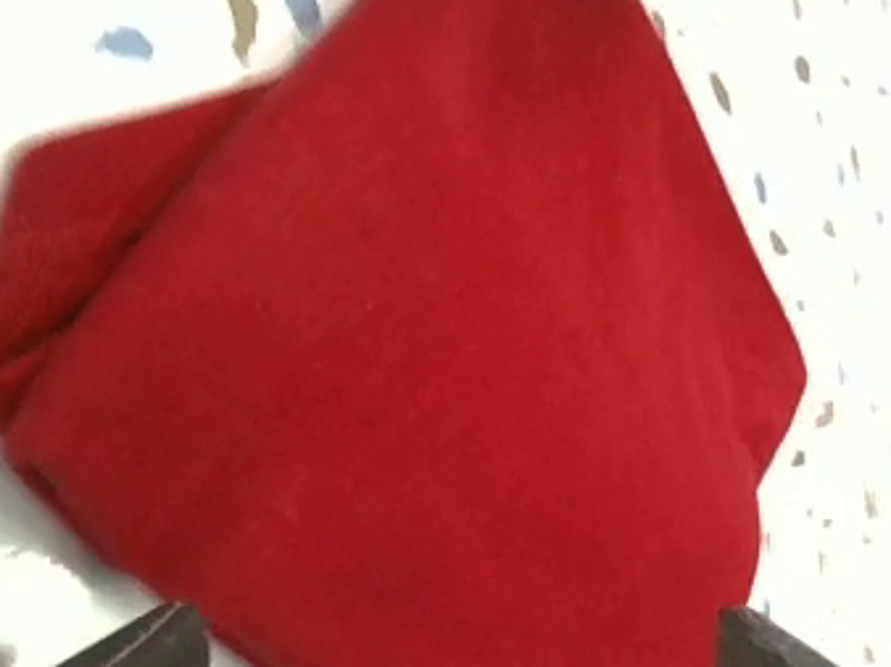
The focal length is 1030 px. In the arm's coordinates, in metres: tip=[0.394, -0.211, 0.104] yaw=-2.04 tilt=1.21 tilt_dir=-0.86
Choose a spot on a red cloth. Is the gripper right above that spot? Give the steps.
Red cloth: at (394, 349)
Spot straight below the gripper: (151, 637)
Error right in the picture ≈ 0.051 m
Error up in the picture ≈ 0.070 m
Picture right, in the arm's axes = (cos(yaw), sin(yaw)) = (cos(-2.04), sin(-2.04)) = (-0.452, -0.892)
Picture up, in the arm's axes = (-sin(yaw), cos(yaw)) = (0.892, -0.452)
Move = error right * picture right + error up * picture up = 0.051 * (-0.452, -0.892) + 0.070 * (0.892, -0.452) = (0.039, -0.077) m
Target = tip + move = (0.394, -0.211) + (0.039, -0.077) = (0.433, -0.288) m
Distance to move = sqrt(0.039^2 + (-0.077)^2) = 0.086 m
Lined up (within 0.02 m)? 0.086 >= 0.02, so no
